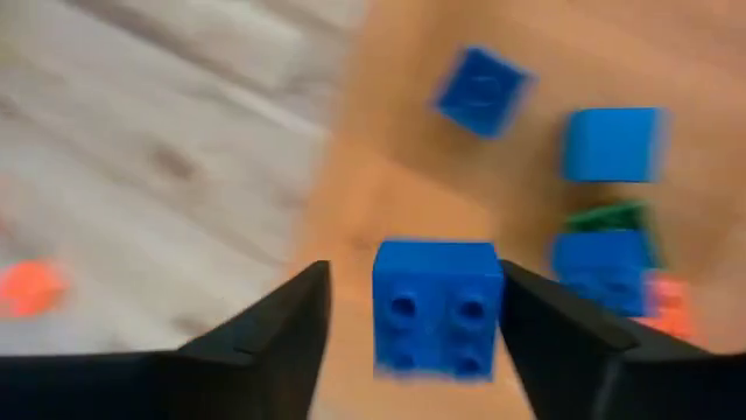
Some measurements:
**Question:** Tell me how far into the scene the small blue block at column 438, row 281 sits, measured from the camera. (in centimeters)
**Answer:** around 9.0 cm

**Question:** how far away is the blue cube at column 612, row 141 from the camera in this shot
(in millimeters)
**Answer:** around 152 mm

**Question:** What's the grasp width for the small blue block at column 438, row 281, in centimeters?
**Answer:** around 3.0 cm

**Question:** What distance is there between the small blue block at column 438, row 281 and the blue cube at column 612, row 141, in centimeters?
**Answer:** around 11.1 cm

